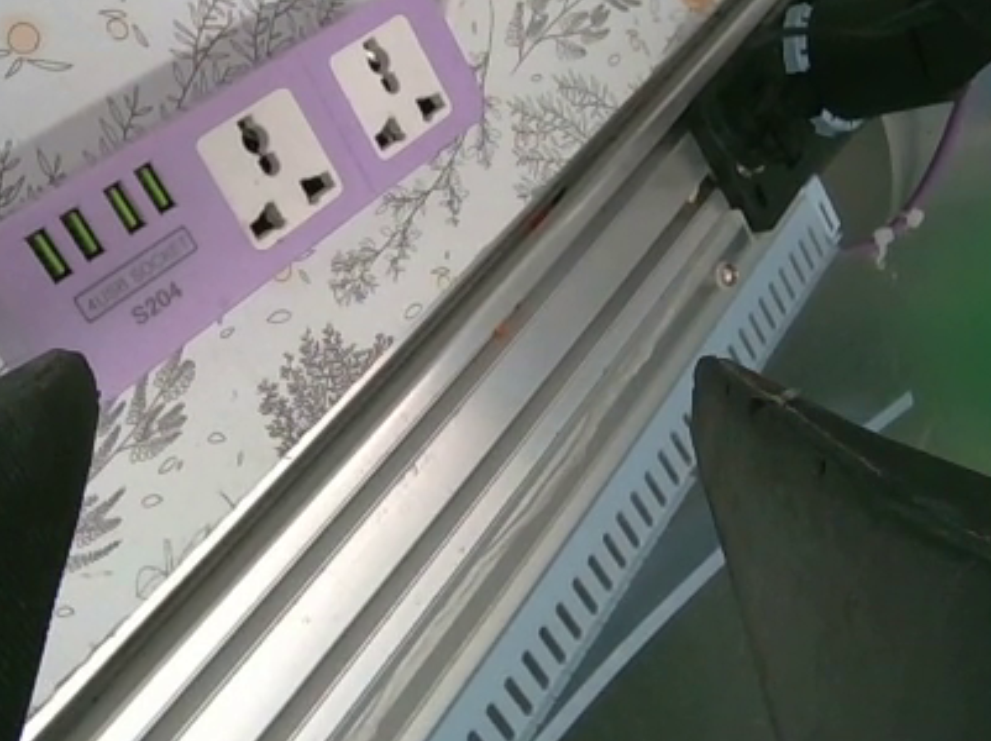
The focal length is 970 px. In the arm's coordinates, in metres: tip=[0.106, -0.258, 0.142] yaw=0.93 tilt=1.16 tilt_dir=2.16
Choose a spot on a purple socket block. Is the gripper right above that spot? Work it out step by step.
Purple socket block: pixel (161, 280)
Spot straight below the gripper: (133, 387)
Gap right in the image ≈ 0.006 m
Gap up in the image ≈ 0.026 m
Image right, in the arm's axes = (cos(yaw), sin(yaw)) = (cos(0.93), sin(0.93)) = (0.598, 0.802)
Image up, in the arm's axes = (-sin(yaw), cos(yaw)) = (-0.802, 0.598)
Move = gap right · image right + gap up · image up = 0.006 · (0.598, 0.802) + 0.026 · (-0.802, 0.598) = (-0.017, 0.020) m
Target = tip + move = (0.106, -0.258) + (-0.017, 0.020) = (0.089, -0.238) m
Length of the move = √((-0.017)² + 0.020²) = 0.026 m
Lined up (within 0.02 m)? 0.026 ≥ 0.02, so no
